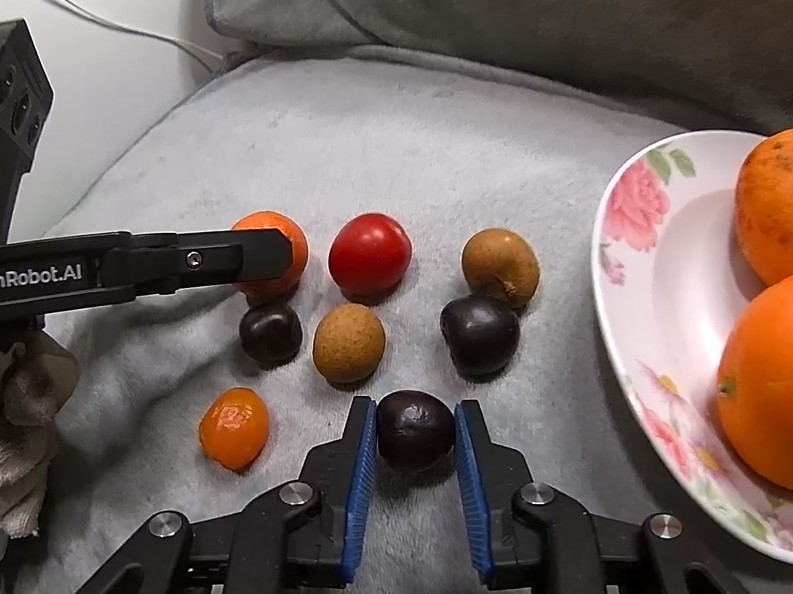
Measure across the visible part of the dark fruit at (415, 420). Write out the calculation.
True span ≈ 2.3 cm
Edge pixels: (415, 390), (415, 472)
Span in pixels = 472 − 390 = 82 px
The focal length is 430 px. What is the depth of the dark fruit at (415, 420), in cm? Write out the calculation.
Depth = focal length × true span / span in pixels = 430 × 2.3 / 82 = 12.1 cm
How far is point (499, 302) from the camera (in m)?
0.141
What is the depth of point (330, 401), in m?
0.149
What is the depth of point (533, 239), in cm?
17.1
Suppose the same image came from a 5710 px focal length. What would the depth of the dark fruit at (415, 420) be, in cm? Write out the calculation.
Depth = focal length × true span / span in pixels = 5710 × 2.3 / 82 = 160.2 cm
